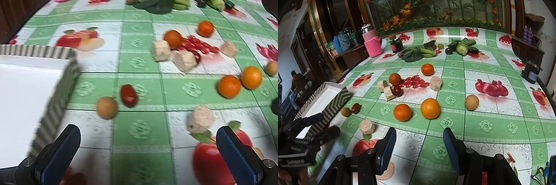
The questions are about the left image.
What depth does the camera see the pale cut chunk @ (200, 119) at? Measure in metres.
0.159 metres
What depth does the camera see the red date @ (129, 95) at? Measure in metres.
0.181 metres
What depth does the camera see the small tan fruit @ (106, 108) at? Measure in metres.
0.163 metres
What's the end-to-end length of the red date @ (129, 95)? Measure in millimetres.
27 millimetres
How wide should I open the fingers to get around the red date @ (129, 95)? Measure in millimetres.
19 millimetres
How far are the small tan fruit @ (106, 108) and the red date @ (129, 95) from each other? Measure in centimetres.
2.9 centimetres
